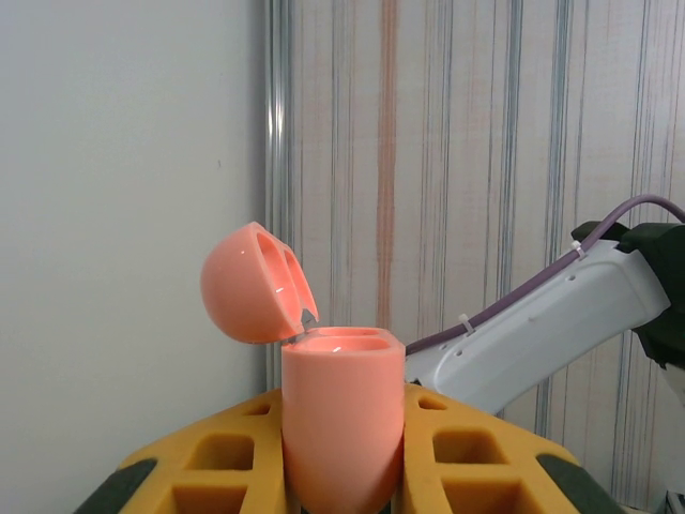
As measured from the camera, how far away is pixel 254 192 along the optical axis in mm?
953

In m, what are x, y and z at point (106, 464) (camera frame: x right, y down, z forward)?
(-0.380, 0.344, 0.677)

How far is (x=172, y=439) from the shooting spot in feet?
0.22

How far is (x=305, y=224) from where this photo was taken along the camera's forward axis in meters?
0.91

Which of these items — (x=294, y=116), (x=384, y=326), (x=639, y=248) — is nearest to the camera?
(x=639, y=248)

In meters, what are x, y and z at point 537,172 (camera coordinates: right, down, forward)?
(0.337, -0.137, 0.701)

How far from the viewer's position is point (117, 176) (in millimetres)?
661

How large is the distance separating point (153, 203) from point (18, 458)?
1.364ft

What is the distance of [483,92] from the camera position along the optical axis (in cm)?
73.5

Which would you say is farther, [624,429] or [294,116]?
[294,116]

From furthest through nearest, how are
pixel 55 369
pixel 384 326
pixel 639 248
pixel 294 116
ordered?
pixel 294 116 > pixel 384 326 > pixel 55 369 > pixel 639 248

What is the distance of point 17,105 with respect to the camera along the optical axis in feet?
1.75

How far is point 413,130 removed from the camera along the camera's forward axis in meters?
0.80

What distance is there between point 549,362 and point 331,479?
0.27 metres

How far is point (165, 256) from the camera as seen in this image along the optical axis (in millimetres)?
753

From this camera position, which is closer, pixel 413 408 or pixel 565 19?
pixel 413 408

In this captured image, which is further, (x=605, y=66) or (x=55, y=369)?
(x=605, y=66)

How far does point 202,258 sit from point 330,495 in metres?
0.81

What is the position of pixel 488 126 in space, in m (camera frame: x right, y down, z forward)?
(0.266, -0.225, 0.734)

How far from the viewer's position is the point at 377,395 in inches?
2.51

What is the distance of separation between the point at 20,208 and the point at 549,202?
0.79 metres

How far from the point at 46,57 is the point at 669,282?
0.73 meters

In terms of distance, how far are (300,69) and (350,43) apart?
12.3 cm
